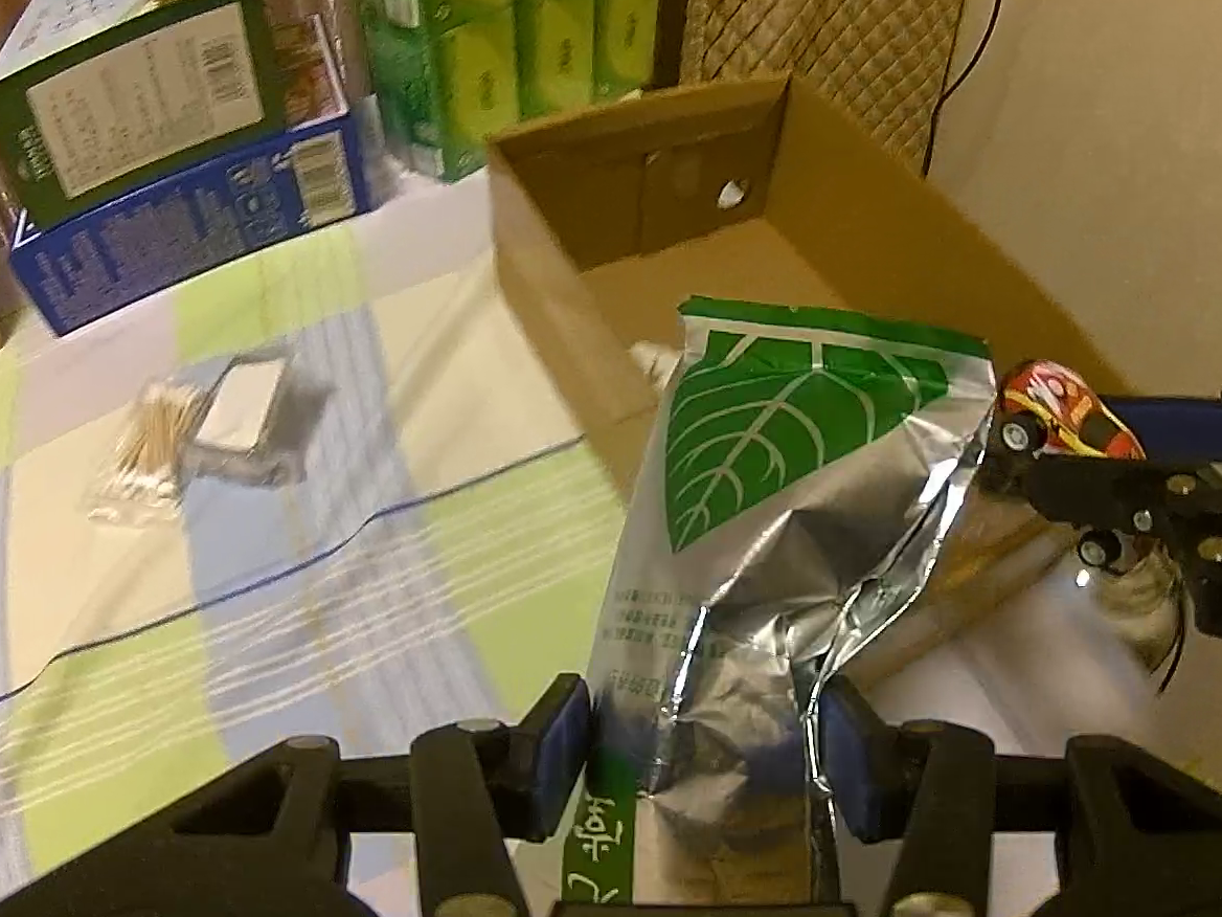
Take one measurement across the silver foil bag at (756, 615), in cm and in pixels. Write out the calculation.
True size ≈ 5.1 cm
Edge pixels: (611, 577), (865, 644)
Apparent size = √((865 - 611)² + (644 - 577)²) = 263 px
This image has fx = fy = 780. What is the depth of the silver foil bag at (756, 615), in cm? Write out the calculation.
Distance = focal length · true size / apparent size = 780 · 5.1 / 263 = 15.1 cm
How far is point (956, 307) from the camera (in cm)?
43.4
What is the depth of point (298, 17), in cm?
53.4
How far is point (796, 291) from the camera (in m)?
0.532
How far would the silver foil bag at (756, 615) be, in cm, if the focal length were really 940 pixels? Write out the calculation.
Distance = focal length · true size / apparent size = 940 · 5.1 / 263 = 18.2 cm
